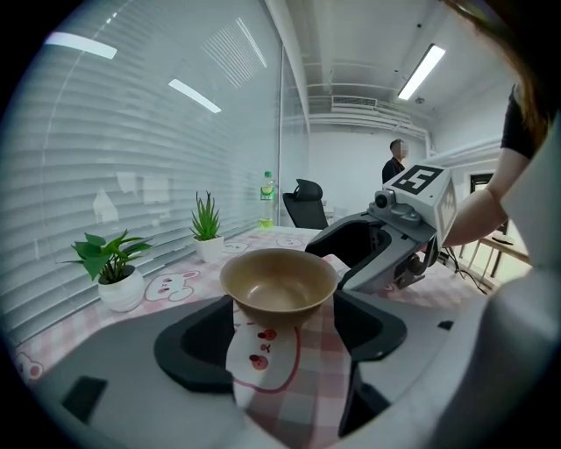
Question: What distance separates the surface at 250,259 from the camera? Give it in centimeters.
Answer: 14.5 cm.

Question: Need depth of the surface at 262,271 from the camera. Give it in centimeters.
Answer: 15.0 cm.

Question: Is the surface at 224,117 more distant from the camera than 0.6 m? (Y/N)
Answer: N.

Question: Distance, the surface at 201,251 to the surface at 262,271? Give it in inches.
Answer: 6.1 in.

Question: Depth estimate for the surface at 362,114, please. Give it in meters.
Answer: 1.979 m.

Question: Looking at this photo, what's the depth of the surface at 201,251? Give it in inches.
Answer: 9.0 in.

